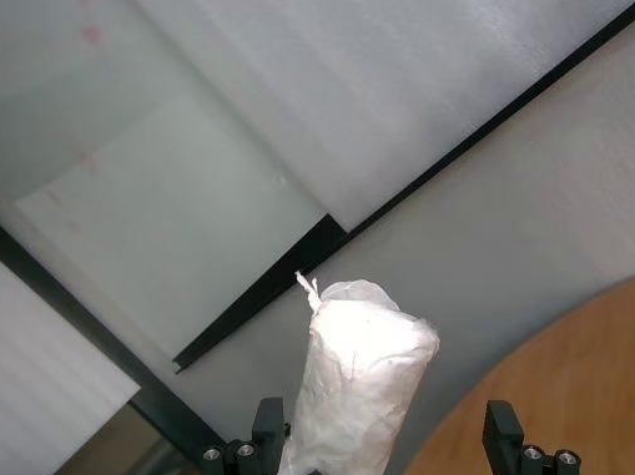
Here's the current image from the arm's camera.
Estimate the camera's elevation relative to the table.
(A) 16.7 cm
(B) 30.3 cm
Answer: (B)
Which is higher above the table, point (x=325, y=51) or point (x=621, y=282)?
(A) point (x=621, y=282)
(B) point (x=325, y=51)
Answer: (B)
